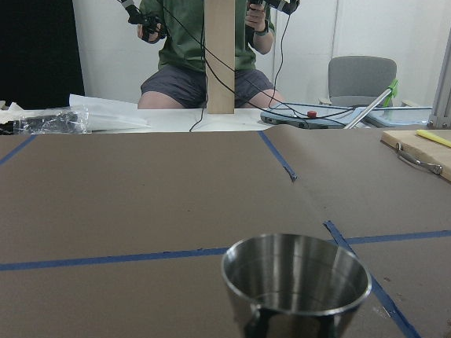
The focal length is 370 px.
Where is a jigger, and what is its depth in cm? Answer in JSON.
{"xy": [297, 288], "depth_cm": 19.1}
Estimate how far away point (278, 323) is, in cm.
15.1
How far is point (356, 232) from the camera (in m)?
0.37
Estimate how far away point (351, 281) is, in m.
0.18
